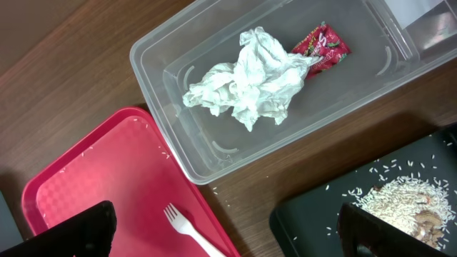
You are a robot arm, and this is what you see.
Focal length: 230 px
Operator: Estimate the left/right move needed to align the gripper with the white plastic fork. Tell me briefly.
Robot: 7.0 cm left.
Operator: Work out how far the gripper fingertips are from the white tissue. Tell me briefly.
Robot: Estimated at 23.1 cm.
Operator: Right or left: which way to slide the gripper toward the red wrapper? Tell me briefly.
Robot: Going by the photo, right.
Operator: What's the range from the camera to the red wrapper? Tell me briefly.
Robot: 30.6 cm.
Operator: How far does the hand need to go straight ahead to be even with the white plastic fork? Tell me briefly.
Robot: About 18.9 cm, forward only.
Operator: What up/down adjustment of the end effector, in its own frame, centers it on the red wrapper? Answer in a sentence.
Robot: Move 4.5 cm up.
